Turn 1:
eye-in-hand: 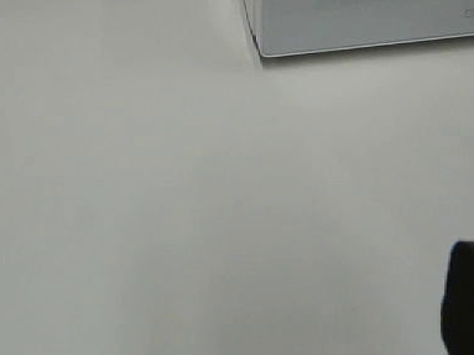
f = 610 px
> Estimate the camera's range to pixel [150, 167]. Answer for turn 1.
The camera sees pixel [150, 167] at a depth of 45.8 centimetres.
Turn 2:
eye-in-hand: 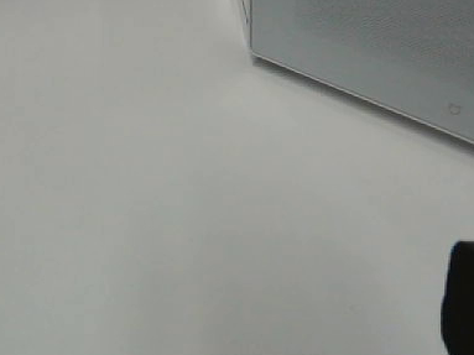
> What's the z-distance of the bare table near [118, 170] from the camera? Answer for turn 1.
The bare table near [118, 170] has a depth from the camera of 45.7 centimetres.
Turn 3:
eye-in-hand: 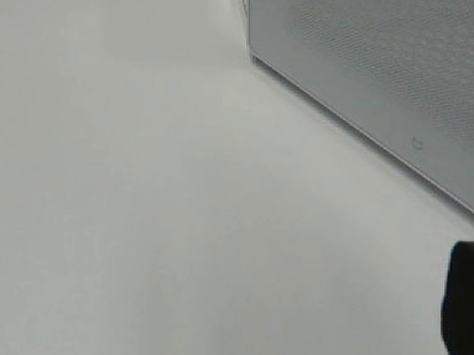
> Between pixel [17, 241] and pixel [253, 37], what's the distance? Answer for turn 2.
The distance from pixel [17, 241] to pixel [253, 37] is 24.6 centimetres.
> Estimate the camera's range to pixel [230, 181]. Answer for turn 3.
From the lens, pixel [230, 181] is about 44.9 centimetres away.
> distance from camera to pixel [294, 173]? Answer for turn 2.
The camera depth at pixel [294, 173] is 45.2 centimetres.
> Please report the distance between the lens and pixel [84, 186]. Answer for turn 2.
The distance between the camera and pixel [84, 186] comes out to 45.0 centimetres.
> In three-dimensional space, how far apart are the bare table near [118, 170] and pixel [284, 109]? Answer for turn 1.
The bare table near [118, 170] and pixel [284, 109] are 14.1 centimetres apart.
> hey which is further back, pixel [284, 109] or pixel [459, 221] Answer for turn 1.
Depth comparison of pixel [284, 109] and pixel [459, 221]: the farther is pixel [284, 109].
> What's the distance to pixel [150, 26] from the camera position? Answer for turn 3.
The camera is separated from pixel [150, 26] by 56.1 centimetres.
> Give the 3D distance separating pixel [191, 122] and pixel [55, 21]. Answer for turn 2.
The actual distance between pixel [191, 122] and pixel [55, 21] is close to 19.3 centimetres.
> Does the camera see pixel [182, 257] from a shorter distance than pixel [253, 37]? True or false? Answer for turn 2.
true
